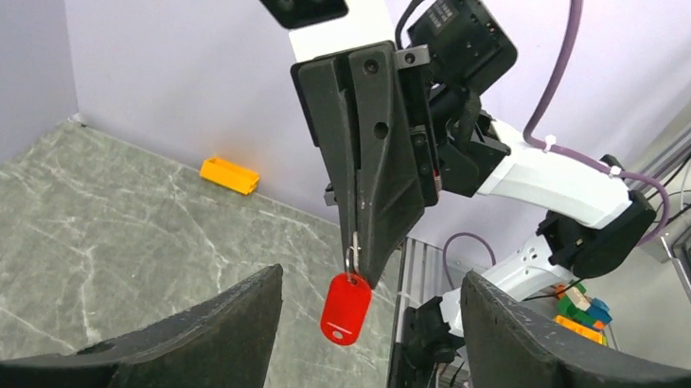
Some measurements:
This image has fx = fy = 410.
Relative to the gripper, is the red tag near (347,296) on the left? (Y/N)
Y
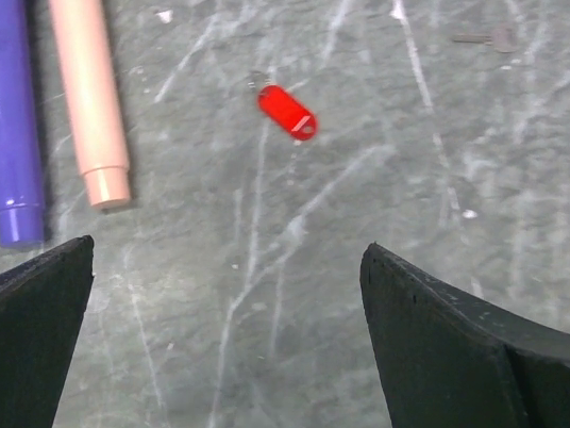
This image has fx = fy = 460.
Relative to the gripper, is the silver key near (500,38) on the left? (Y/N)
N
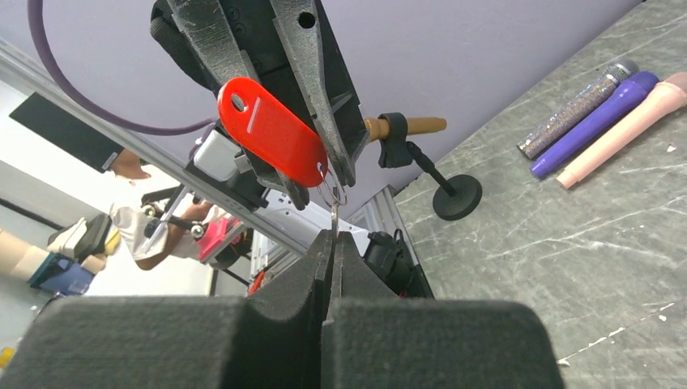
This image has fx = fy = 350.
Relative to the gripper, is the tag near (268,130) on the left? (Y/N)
Y
